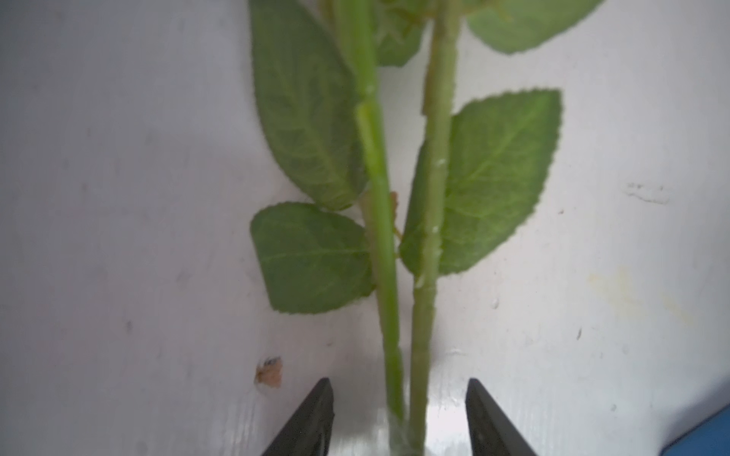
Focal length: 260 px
Question: How much distance separates the camera from pixel 235,273?
Answer: 9.0cm

Question: Out of pixel 311,420 and pixel 542,326, which one is the farther away?
Answer: pixel 542,326

Question: What distance is pixel 635,68 from the camera at?
Answer: 14.4cm

Question: Depth estimate for pixel 275,187, please.
Answer: 9.3cm

